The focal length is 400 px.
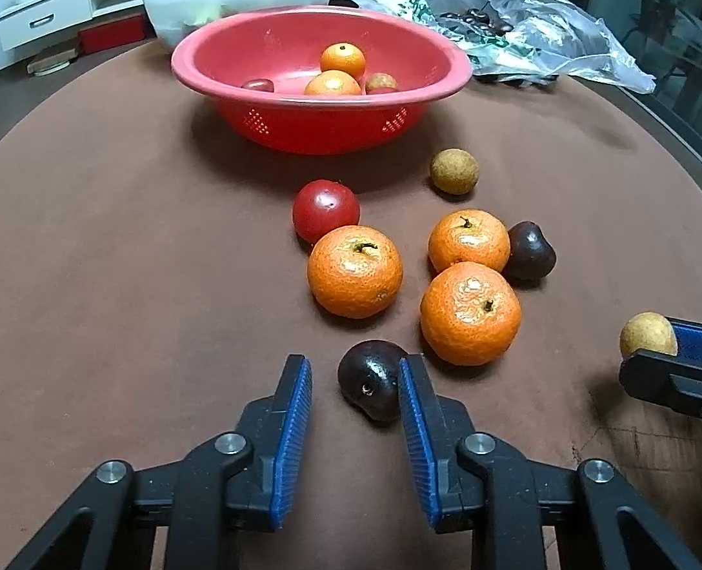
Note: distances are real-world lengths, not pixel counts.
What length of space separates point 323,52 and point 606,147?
0.267 m

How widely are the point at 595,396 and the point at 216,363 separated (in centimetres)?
16.7

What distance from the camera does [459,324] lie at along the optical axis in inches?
5.47

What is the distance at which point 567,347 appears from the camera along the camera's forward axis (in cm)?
16.9

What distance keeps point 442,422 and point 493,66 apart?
332mm

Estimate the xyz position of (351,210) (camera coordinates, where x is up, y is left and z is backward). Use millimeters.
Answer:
(34, 0, -181)

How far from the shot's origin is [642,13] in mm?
1645

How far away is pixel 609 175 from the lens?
0.269 m

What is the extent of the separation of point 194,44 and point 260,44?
0.238 feet

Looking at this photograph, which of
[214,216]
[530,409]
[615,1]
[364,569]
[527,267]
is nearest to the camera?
[364,569]

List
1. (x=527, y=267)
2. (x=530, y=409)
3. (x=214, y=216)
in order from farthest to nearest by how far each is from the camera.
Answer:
(x=214, y=216) > (x=527, y=267) > (x=530, y=409)

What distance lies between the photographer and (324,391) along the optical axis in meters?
0.149

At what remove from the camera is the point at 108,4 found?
4.226 feet

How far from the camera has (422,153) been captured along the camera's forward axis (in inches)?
9.87

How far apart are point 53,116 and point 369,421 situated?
363mm

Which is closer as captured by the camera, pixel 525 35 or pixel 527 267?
pixel 527 267

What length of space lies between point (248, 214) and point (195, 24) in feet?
0.724

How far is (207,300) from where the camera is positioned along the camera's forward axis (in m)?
0.168

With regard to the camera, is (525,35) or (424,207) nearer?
(424,207)

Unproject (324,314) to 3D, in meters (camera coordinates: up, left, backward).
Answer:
(-0.013, 0.011, -0.170)

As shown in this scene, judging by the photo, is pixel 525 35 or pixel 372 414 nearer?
pixel 372 414

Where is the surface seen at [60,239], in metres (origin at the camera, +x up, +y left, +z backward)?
(0.024, 0.165, -0.180)

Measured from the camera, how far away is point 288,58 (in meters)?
0.292
